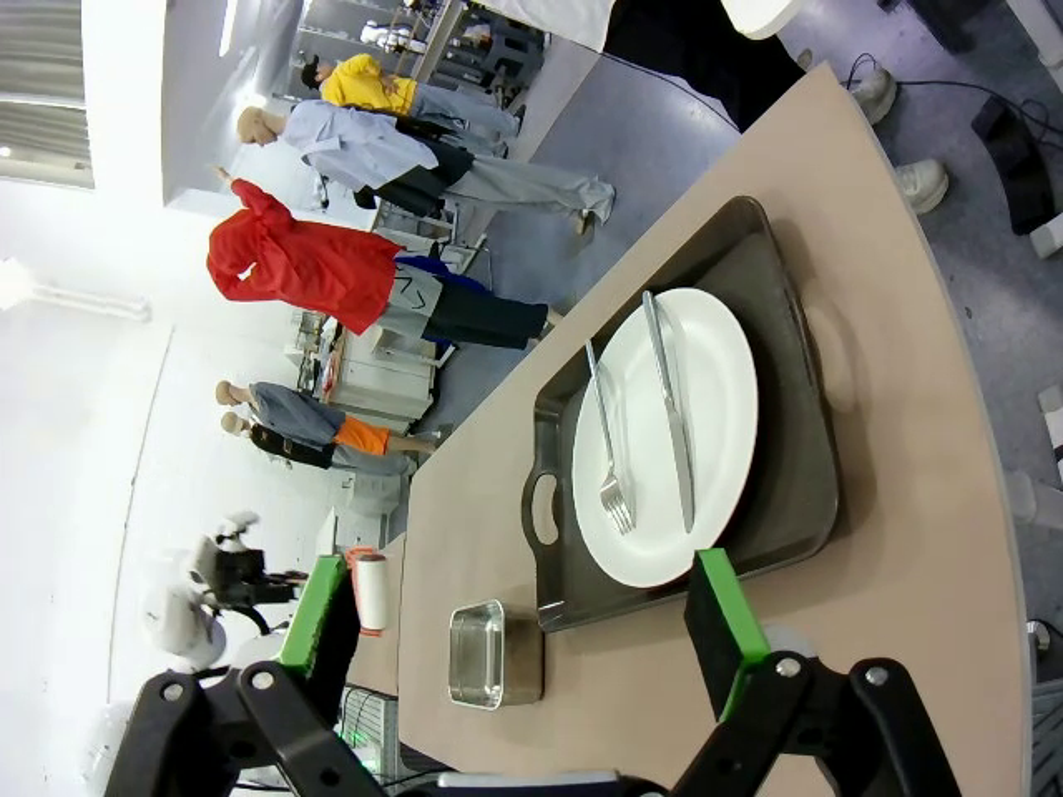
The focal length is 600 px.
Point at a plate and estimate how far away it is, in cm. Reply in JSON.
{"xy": [706, 347], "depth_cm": 47.3}
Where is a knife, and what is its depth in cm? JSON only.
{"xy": [676, 432], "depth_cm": 48.3}
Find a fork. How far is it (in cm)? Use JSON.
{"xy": [610, 490], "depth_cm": 54.6}
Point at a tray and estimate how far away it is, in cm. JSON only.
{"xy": [784, 518], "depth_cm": 37.8}
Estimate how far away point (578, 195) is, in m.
2.627
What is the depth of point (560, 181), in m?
2.597
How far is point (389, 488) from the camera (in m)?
5.758
